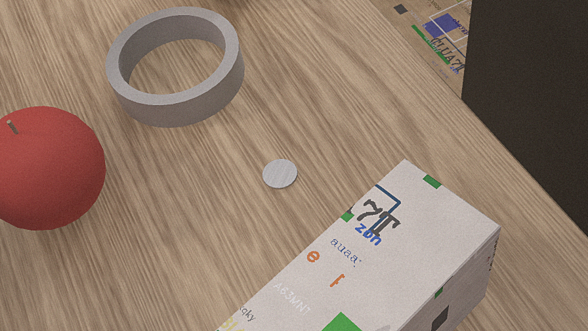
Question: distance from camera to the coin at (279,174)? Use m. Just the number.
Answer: 0.450

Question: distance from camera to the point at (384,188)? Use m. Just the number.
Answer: 0.345

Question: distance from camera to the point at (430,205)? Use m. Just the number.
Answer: 0.337

